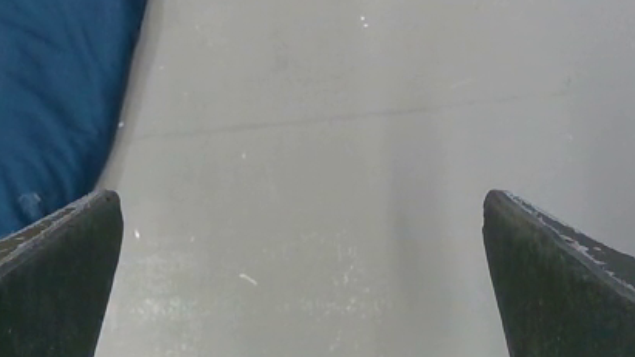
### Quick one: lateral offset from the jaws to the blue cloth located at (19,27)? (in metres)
left 0.189 m

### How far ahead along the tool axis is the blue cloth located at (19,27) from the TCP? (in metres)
approx. 0.218 m

